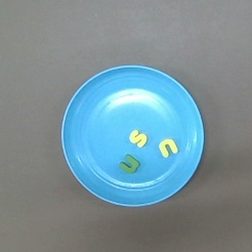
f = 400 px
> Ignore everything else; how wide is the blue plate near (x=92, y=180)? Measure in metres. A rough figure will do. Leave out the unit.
0.20
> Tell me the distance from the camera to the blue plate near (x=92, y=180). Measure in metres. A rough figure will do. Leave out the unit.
0.57
